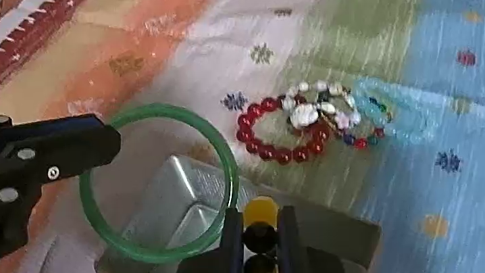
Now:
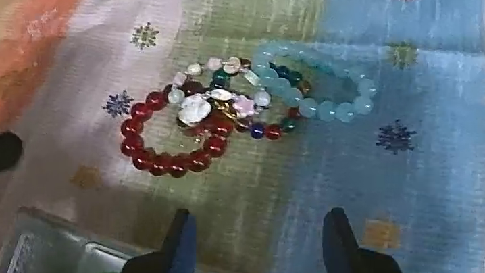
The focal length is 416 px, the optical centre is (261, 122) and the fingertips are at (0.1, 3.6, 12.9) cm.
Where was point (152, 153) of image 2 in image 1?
[261, 143]
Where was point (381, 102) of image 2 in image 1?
[441, 135]
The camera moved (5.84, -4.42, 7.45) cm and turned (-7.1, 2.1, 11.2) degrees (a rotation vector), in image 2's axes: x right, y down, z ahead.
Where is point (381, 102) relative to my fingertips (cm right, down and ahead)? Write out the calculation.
Same point in image 1: (441, 135)
Lens distortion: significant, but it mostly cancels in the depth
Without the rotation = (441, 135) rotated by (7.1, -2.1, -11.2) degrees = (419, 50)
Disparity in y = 50 - 102 = -52 px
Pixels from centre = 50 - 122 = -72 px
Depth = (focal length · move down - pixels from centre · move ahead) / disparity = (416 · (-4.42) - (-72) · 7.45) / (-52) = (-1838.72 - (-536.4)) / (-52) = -1302.32 / (-52) = 25.0 cm
Right of the camera ≈ 7.4 cm
Down from the camera ≈ -1.2 cm
From the fingertips = (right, down, depth) - fingertips = (7.4, -1.2, 25.0) - (0.1, 3.6, 12.9) = (7.3, -4.8, 12.1) cm
Is that point where the fingertips would close? no
